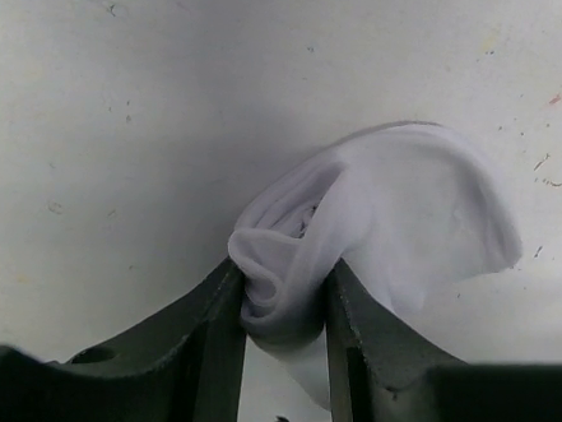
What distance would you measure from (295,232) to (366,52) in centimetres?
5.9

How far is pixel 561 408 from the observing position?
1.24 inches

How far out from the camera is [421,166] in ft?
0.571

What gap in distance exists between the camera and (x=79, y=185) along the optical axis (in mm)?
136

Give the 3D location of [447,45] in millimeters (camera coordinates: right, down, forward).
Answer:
(54, -54, 158)

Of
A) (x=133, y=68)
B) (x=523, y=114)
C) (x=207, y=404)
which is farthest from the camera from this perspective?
(x=523, y=114)

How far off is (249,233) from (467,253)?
105 millimetres

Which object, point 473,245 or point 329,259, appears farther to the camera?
point 473,245

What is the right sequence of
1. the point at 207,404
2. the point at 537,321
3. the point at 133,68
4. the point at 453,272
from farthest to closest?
the point at 537,321 → the point at 453,272 → the point at 133,68 → the point at 207,404

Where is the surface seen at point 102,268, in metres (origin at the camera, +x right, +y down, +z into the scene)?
(-0.053, 0.017, 0.151)

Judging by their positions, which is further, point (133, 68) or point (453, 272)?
point (453, 272)

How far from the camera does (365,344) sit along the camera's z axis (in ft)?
0.269

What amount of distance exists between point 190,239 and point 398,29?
0.090 m

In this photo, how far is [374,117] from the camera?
16.1 centimetres

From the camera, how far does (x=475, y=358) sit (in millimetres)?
256

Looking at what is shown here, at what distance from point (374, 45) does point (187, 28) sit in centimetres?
5.6

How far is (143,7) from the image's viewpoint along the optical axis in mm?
121

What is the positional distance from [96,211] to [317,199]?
2.64 inches

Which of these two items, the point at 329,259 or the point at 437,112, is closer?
the point at 329,259

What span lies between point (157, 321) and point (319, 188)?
8.1 cm

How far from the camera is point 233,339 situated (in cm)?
10.6

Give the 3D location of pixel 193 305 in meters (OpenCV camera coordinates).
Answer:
(-0.018, 0.019, 0.101)

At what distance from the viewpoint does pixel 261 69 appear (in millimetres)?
139
